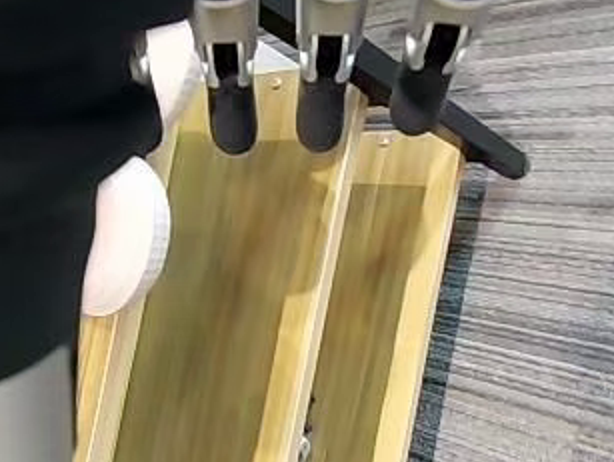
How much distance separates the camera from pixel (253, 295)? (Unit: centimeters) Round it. Maybe 49 cm.
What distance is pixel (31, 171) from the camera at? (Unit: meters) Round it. Pixel (31, 171) sits about 0.04 m away.
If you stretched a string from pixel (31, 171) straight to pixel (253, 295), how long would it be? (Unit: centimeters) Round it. approx 45 cm
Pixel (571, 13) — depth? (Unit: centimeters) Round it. Maybe 68 cm.
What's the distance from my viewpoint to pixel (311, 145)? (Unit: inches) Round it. It's about 8 in away.
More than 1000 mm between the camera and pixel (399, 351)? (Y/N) N
